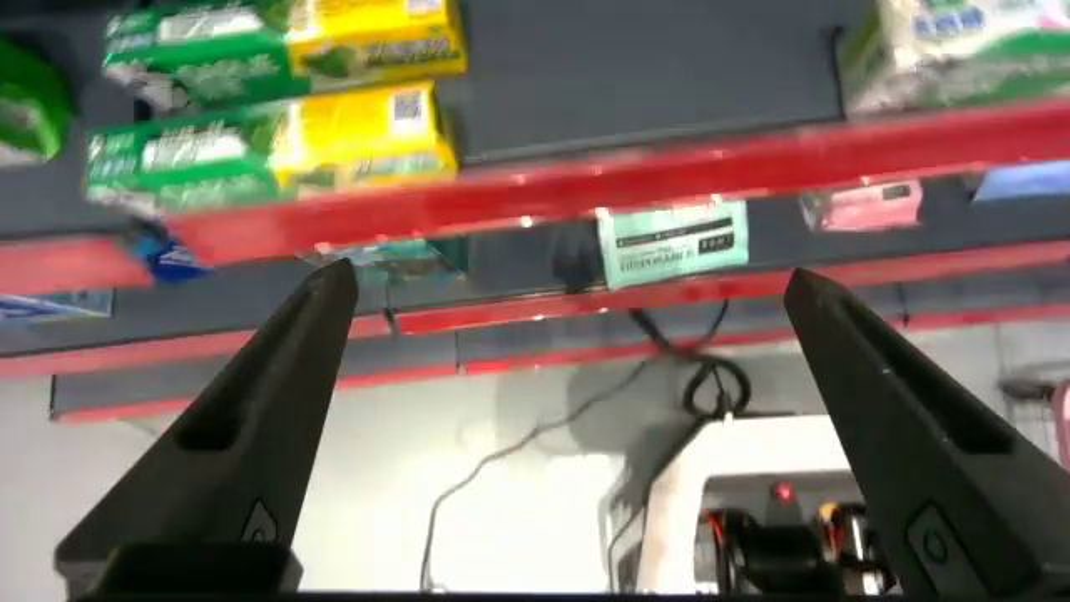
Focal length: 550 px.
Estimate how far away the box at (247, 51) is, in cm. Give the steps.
Physical span ≈ 18.7 cm
Endpoints: (103, 60), (462, 39)
Span in the image = sqrt((462 - 103)^2 + (60 - 39)^2) = 360 px
Distance from the camera = focal length * physical span / span in the image = 550 * 18.7 / 360 = 28.6 cm
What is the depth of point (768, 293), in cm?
70.3
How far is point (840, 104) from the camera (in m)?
0.289
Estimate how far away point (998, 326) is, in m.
1.108
